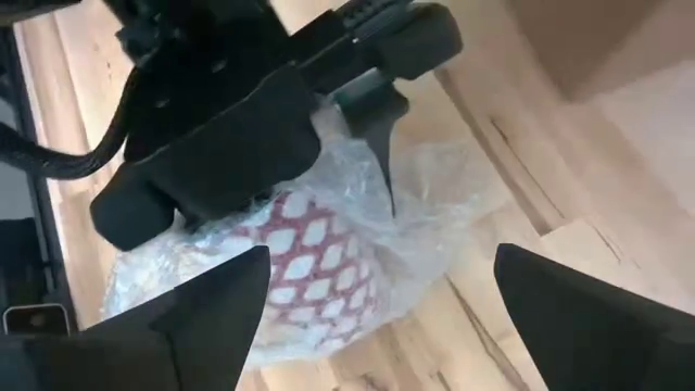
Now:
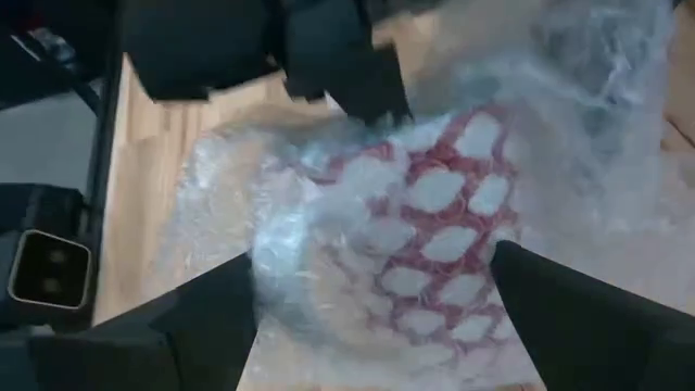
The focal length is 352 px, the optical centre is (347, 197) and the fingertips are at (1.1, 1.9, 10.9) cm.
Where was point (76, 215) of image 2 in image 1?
[41, 274]
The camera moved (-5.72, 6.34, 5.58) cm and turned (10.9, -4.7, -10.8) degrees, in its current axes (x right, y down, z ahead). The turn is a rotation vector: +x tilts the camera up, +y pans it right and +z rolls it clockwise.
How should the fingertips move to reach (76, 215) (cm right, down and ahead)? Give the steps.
In image 1: (41, 274)
Lens distortion: small
With the camera's turn undone = (41, 274) rotated by (-10.9, 4.7, 10.8) degrees = (62, 283)
Disparity in y = 283 - 215 = 68 px
Pixels from centre = 283 - 197 = 86 px
Depth = (focal length * move down - pixels from centre * move ahead) / disparity = (352 * 6.34 - 86 * 5.58) / 68 = (2231.68 - 479.88) / 68 = 1751.8 / 68 = 25.8 cm
Right of the camera ≈ -20.1 cm
Down from the camera ≈ 1.4 cm
From the fingertips = (right, down, depth) - fingertips = (-20.1, 1.4, 25.8) - (1.1, 1.9, 10.9) = (-21.2, -0.5, 14.9) cm
Is that point where the fingertips would close? no
